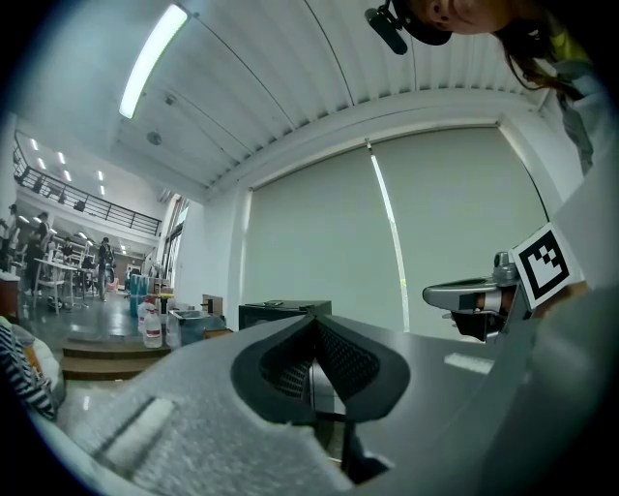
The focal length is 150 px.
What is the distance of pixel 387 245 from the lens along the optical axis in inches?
43.07

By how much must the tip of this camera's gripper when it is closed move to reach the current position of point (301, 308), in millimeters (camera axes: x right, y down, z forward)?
(-47, 205, 444)

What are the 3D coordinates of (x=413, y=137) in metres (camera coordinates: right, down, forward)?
(1.089, -1.137, 1.158)

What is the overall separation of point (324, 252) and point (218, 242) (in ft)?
4.998

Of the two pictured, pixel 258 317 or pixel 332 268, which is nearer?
pixel 258 317

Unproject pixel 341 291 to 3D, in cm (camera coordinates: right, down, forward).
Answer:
(25.7, 39.5, 117.3)

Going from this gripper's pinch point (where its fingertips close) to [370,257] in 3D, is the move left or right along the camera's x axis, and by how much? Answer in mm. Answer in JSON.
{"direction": "right", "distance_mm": 477}

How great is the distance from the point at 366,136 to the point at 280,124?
0.994 meters

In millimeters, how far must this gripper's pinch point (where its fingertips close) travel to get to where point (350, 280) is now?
1128

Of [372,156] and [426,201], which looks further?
[372,156]

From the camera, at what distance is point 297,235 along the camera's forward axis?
1.510 m

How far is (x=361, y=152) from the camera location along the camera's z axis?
4.596 ft

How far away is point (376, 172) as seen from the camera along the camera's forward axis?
4.174 feet

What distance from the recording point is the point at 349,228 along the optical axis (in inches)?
50.10

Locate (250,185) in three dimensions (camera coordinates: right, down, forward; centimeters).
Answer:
(-91.9, -87.7, 202.0)

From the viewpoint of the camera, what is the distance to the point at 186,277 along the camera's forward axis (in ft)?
7.316

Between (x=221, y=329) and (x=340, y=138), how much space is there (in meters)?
2.413

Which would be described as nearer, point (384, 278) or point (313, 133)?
point (384, 278)

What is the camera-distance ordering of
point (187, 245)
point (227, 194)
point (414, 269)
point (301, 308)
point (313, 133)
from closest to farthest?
point (301, 308) < point (414, 269) < point (313, 133) < point (227, 194) < point (187, 245)

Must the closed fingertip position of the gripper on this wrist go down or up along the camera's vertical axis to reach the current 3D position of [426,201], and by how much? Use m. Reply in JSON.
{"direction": "up", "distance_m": 0.412}

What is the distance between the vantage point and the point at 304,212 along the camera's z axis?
1542mm

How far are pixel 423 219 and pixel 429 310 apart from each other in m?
0.705

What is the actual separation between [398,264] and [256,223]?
1.682 m

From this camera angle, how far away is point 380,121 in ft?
3.872

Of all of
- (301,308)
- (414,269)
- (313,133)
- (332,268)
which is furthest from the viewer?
(313,133)

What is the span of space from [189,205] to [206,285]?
259.1 centimetres

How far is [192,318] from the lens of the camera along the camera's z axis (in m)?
1.110
